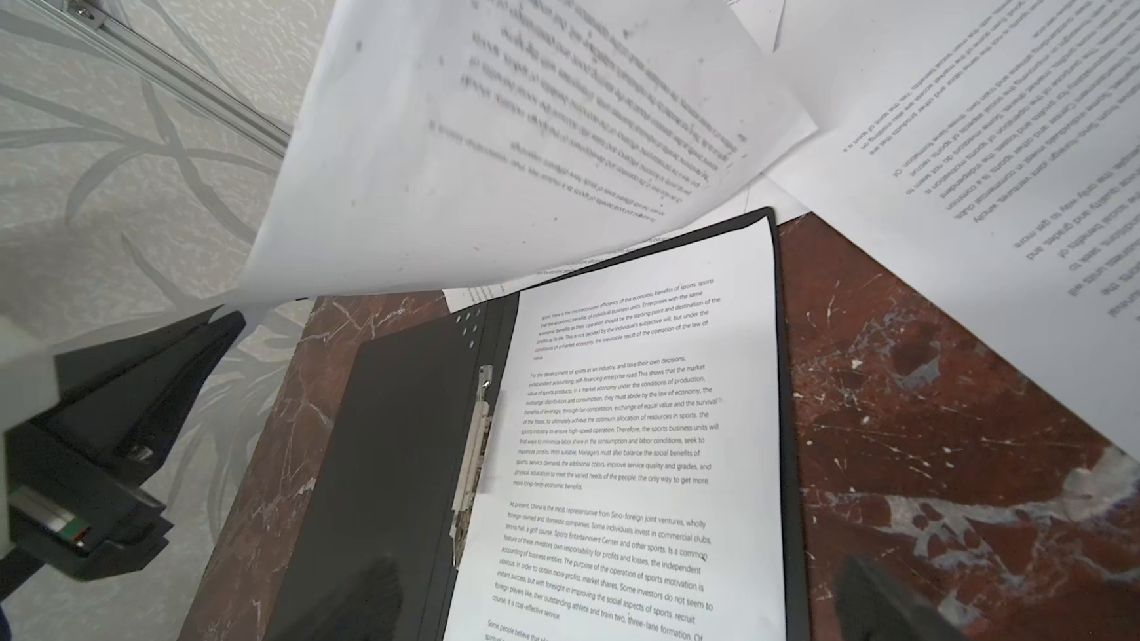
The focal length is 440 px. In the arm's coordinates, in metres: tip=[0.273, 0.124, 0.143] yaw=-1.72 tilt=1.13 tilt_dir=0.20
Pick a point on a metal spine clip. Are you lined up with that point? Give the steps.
Metal spine clip: at (474, 452)
Where the gripper would land if lowered straight down: (794, 588)
Offset right in the image ≈ -0.192 m
Offset up in the image ≈ 0.081 m
Image right, in the arm's axes = (cos(yaw), sin(yaw)) = (cos(-1.72), sin(-1.72)) = (-0.149, -0.989)
Image up, in the arm's axes = (-sin(yaw), cos(yaw)) = (0.989, -0.149)
Move = offset right · image right + offset up · image up = -0.192 · (-0.149, -0.989) + 0.081 · (0.989, -0.149) = (0.109, 0.178) m
Goal = tip + move = (0.273, 0.124) + (0.109, 0.178) = (0.382, 0.302) m
Length of the move = √(0.109² + 0.178²) = 0.209 m
Lined up (within 0.02 m)? 0.209 ≥ 0.02, so no
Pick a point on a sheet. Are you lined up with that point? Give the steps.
Sheet: at (618, 602)
Where the gripper would land if lowered straight down: (794, 588)
Offset right in the image ≈ -0.090 m
Offset up in the image ≈ -0.003 m
Image right, in the arm's axes = (cos(yaw), sin(yaw)) = (cos(-1.72), sin(-1.72)) = (-0.149, -0.989)
Image up, in the arm's axes = (-sin(yaw), cos(yaw)) = (0.989, -0.149)
Move = offset right · image right + offset up · image up = -0.090 · (-0.149, -0.989) + (-0.003) · (0.989, -0.149) = (0.010, 0.089) m
Goal = tip + move = (0.273, 0.124) + (0.010, 0.089) = (0.283, 0.213) m
Length of the move = √(0.010² + 0.089²) = 0.090 m
Lined up (within 0.02 m)? 0.090 ≥ 0.02, so no
